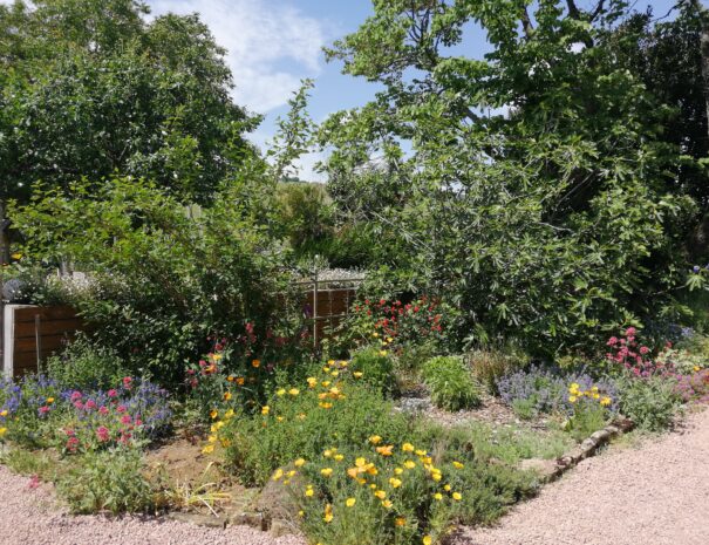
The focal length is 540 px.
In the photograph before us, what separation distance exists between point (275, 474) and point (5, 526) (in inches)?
56.9

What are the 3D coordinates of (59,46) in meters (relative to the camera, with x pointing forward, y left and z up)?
(9.30, 5.07, 3.88)

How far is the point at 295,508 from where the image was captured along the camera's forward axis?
293cm

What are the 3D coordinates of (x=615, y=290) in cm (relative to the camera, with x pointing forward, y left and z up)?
(647, -312, -21)

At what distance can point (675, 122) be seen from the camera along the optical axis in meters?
9.48

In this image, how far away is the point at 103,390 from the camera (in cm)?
457

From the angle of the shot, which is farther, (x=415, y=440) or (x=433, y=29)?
(x=433, y=29)

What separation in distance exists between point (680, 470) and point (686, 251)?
569 centimetres

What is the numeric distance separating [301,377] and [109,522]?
191 centimetres

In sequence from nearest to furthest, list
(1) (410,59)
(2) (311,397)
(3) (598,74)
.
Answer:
(2) (311,397) < (3) (598,74) < (1) (410,59)

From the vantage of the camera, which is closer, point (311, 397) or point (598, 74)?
point (311, 397)

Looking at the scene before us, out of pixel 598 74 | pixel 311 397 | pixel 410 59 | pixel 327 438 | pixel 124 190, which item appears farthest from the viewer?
pixel 410 59

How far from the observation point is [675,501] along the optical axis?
3.30 m

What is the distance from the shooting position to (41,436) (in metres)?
3.95

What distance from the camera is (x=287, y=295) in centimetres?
500

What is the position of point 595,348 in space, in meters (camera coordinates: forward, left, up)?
(6.09, -2.71, -0.86)

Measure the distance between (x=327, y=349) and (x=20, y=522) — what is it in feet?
11.1

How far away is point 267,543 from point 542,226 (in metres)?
4.39

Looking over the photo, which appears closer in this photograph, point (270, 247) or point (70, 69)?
point (270, 247)

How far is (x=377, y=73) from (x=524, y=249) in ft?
17.4

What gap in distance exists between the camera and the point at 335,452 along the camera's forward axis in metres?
3.14

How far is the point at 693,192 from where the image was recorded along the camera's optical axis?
9.47 m

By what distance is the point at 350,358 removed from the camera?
5.84m
